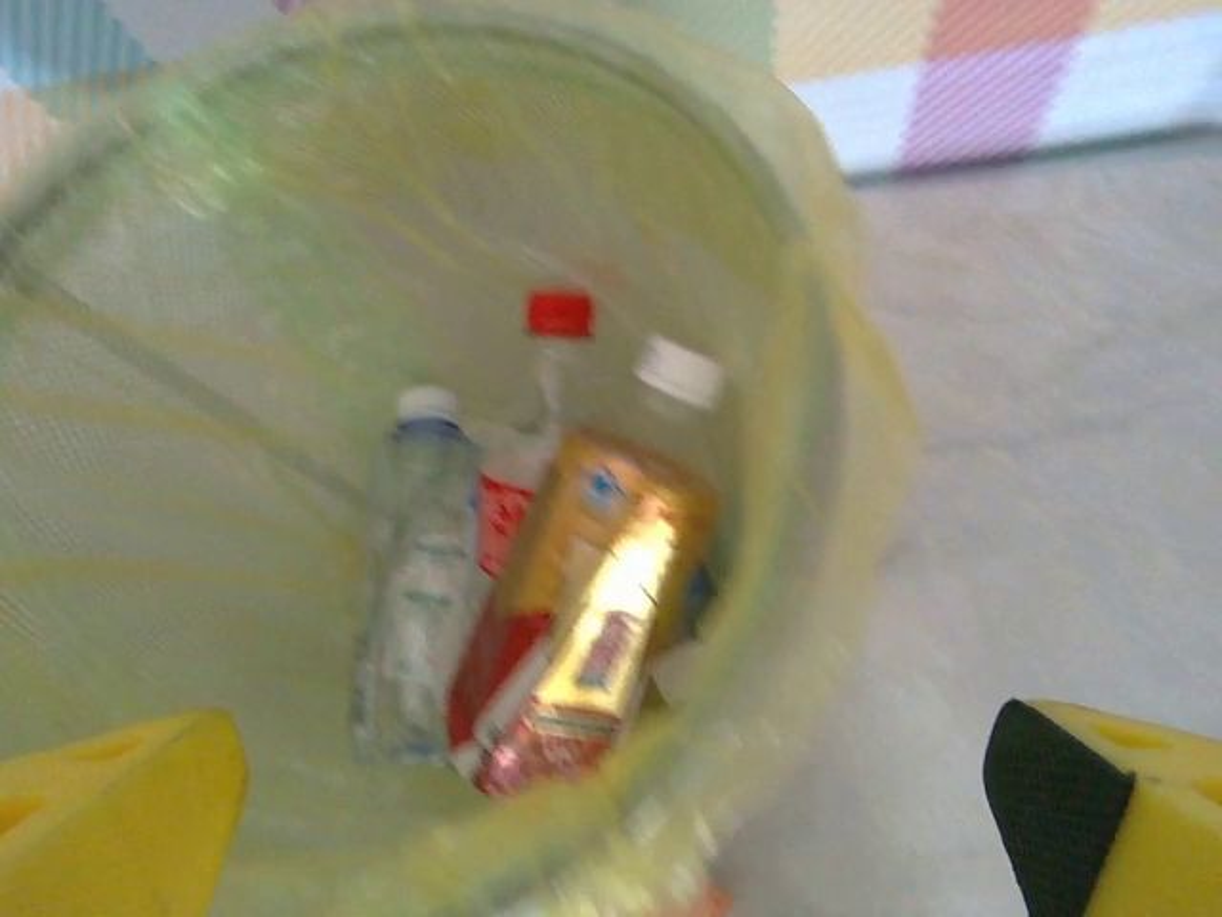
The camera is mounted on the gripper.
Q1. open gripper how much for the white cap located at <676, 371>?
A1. 1.7 centimeters.

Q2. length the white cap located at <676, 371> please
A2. 3.3 centimeters.

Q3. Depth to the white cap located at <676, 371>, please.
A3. 26.7 centimeters.

